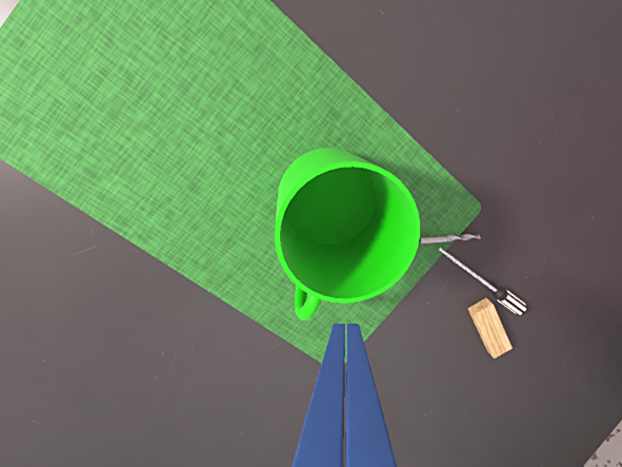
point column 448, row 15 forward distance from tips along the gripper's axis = 24 cm
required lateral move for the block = right
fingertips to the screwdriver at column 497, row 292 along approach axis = 19 cm
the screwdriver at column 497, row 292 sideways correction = 15 cm to the right
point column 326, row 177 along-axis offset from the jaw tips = 19 cm
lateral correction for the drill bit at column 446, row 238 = right
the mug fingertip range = 19 cm
